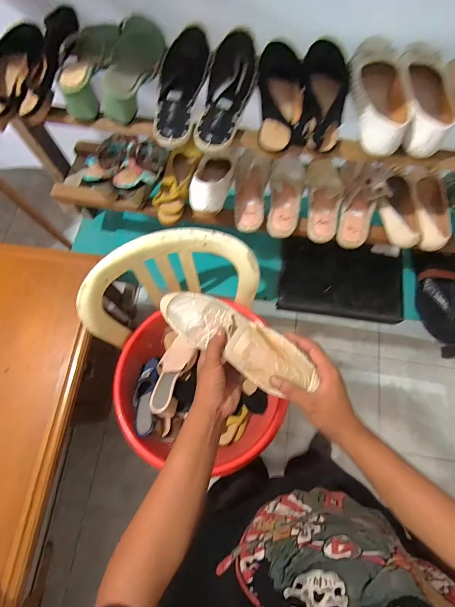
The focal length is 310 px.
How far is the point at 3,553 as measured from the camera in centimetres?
60.7

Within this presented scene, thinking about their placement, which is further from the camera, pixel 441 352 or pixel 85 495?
pixel 441 352

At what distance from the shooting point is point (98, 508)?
1286mm

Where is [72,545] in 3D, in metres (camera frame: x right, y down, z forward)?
(-0.625, 0.973, 1.233)

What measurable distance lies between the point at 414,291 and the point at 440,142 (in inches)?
19.74

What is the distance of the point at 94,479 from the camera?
4.264ft

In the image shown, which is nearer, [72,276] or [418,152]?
[418,152]

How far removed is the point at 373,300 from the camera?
3.238 feet

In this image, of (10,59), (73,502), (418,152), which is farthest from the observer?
(73,502)

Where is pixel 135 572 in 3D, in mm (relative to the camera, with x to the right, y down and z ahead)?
(-104, 306, 349)

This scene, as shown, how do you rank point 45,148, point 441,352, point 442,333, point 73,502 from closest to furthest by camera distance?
point 45,148 → point 442,333 → point 73,502 → point 441,352

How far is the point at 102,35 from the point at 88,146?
0.323 metres

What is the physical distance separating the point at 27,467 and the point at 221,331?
0.528m

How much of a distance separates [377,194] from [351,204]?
0.191ft

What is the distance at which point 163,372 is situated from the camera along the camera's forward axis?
0.850m

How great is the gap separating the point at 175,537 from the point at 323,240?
2.048 feet

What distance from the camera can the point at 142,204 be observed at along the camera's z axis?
0.738 metres

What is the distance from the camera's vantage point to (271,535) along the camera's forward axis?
0.337 metres

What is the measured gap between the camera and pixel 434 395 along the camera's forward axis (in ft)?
4.456

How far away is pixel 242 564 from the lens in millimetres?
308

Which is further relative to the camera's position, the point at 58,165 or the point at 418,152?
the point at 58,165

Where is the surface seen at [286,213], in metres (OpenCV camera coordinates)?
(0.140, -0.214, 0.728)

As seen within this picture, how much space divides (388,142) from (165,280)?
57.2 cm
